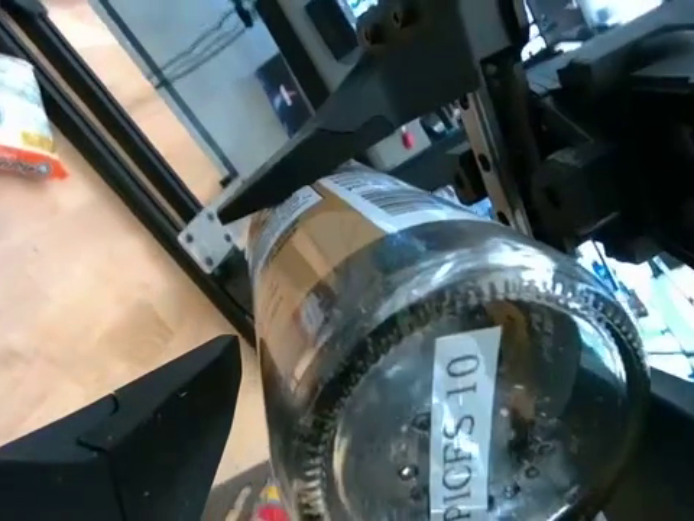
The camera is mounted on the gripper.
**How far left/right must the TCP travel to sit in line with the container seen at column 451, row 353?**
right: 0.5 centimeters

